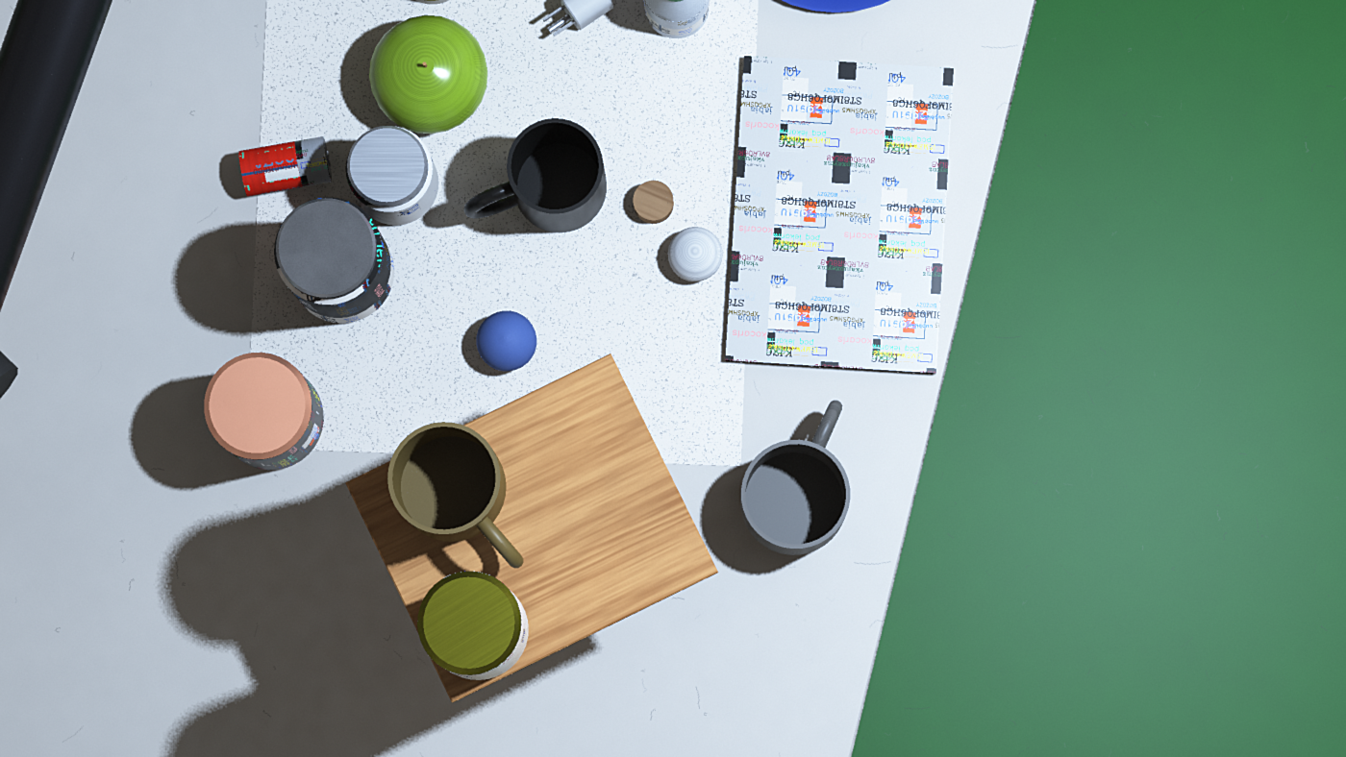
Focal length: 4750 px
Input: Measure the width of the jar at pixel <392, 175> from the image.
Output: 0.2 feet
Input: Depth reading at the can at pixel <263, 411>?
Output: 10.7 feet
